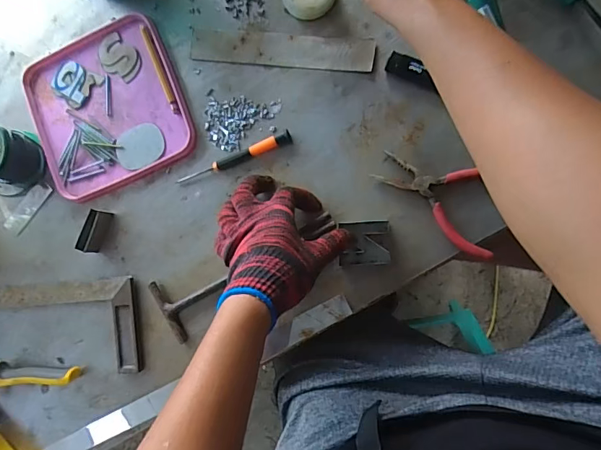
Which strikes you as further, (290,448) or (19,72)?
(19,72)

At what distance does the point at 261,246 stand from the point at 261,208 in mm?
60

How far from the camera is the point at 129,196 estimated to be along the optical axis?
0.527 meters

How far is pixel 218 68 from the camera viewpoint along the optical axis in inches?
20.18

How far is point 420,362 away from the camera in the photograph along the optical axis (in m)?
0.478

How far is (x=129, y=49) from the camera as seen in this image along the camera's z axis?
0.527 m

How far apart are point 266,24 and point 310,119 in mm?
124

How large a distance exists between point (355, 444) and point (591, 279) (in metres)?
0.278

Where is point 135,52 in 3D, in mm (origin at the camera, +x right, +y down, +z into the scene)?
(-201, -211, 526)

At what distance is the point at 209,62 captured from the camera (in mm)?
515

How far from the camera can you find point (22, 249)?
1.790 ft

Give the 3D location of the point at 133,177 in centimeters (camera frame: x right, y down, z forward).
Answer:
(-20.1, -5.8, 52.0)

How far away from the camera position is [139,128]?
1.698 feet

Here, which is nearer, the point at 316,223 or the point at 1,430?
the point at 316,223

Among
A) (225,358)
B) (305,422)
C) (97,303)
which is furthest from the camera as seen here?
(97,303)

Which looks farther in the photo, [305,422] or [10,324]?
[10,324]

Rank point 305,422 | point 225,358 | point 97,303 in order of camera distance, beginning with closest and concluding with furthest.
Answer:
point 225,358, point 305,422, point 97,303

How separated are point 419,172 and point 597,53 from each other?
207mm

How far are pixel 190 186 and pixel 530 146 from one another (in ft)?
1.226

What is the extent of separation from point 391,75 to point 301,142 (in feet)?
0.403

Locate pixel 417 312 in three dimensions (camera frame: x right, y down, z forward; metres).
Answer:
(0.325, 0.245, 1.205)

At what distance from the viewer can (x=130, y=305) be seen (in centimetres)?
51.2

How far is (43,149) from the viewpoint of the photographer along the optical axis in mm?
540
